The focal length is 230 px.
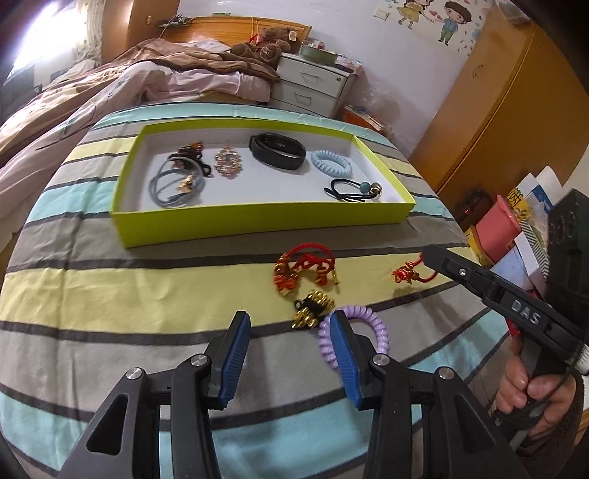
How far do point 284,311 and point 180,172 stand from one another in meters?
0.161

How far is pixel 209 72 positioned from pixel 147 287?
102.0 cm

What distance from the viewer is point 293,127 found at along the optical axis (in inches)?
10.04

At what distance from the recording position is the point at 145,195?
16.1 centimetres

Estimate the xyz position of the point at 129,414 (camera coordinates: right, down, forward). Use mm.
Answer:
(-50, 48, 43)

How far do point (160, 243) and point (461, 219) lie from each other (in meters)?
1.118

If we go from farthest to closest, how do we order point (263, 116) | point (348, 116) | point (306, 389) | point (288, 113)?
point (348, 116)
point (288, 113)
point (263, 116)
point (306, 389)

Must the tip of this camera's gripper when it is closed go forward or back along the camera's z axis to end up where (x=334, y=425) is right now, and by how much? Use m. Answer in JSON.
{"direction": "back", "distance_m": 0.024}

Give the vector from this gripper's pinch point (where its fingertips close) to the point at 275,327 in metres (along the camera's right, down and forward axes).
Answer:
(-0.010, 0.008, 0.006)

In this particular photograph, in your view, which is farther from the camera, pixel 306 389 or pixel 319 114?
pixel 319 114

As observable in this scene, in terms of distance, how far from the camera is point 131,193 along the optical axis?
150 mm

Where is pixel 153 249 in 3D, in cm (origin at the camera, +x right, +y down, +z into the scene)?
(-9.8, -0.6, 13.8)

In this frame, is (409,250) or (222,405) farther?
(409,250)

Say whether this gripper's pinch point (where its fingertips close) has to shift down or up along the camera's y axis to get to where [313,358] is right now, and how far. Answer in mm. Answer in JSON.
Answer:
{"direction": "down", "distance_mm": 28}

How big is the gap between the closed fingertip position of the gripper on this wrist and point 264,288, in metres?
0.030

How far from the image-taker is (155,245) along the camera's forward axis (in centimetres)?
14.1

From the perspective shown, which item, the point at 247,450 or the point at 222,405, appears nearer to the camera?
the point at 222,405

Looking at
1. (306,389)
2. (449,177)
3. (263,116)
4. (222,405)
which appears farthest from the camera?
(449,177)

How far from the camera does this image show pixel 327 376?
0.412 ft

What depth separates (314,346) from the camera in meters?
0.135

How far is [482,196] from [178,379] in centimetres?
111.2

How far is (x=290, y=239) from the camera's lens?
7.05 inches

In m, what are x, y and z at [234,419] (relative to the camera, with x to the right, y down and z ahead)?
(-0.031, 0.087, 0.097)

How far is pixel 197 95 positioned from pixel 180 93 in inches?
3.10

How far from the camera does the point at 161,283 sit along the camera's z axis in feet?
0.420

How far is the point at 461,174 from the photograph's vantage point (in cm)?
71.1

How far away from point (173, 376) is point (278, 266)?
0.330ft
